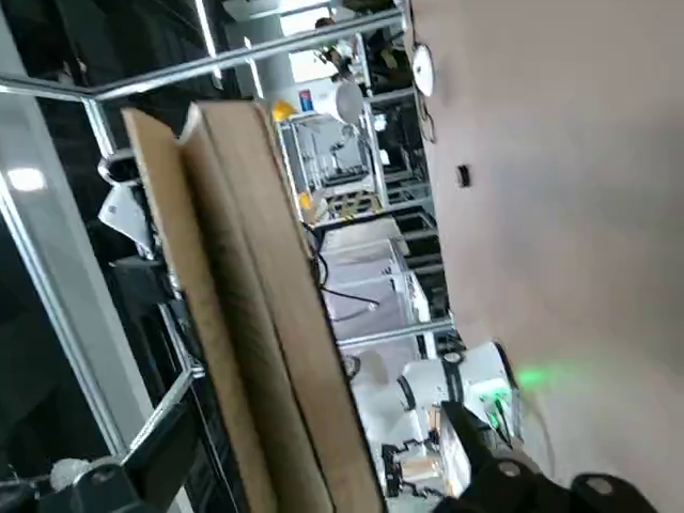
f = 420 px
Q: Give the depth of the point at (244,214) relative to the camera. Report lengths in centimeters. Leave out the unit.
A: 14.0
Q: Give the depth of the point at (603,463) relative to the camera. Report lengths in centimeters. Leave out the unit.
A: 58.5
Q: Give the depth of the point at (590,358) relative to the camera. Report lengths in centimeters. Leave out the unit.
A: 56.3
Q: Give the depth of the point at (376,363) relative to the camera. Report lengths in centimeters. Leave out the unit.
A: 101.5
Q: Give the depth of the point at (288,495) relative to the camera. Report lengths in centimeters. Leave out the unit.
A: 14.6
